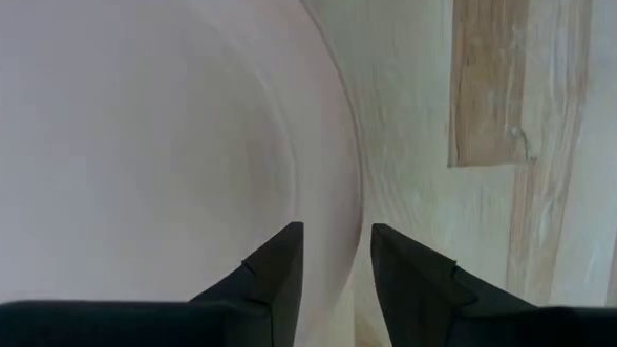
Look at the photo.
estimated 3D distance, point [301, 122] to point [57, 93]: 9.7 cm
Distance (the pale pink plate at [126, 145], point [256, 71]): 6.1 cm
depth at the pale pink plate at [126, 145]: 13.9 cm
